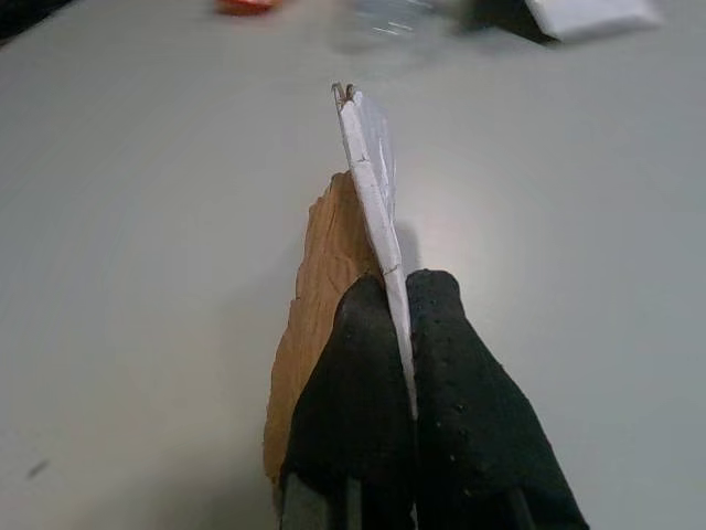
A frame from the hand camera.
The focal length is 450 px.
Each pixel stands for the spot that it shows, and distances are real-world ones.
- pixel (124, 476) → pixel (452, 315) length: 10.0 centimetres.
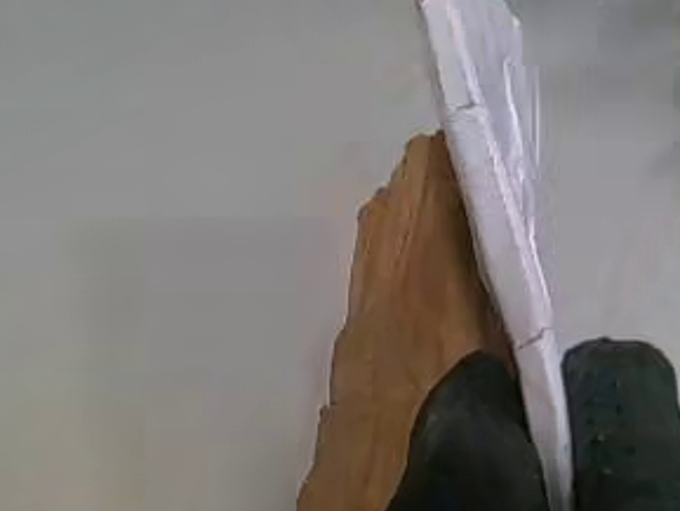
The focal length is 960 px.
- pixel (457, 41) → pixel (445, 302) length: 2.9 centimetres.
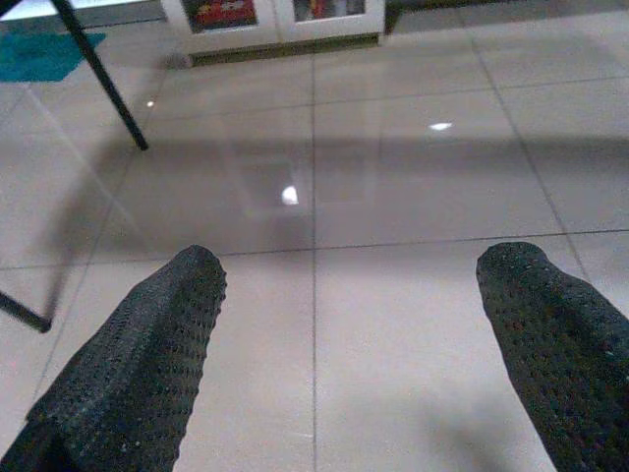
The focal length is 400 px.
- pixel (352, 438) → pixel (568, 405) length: 70.4 centimetres.
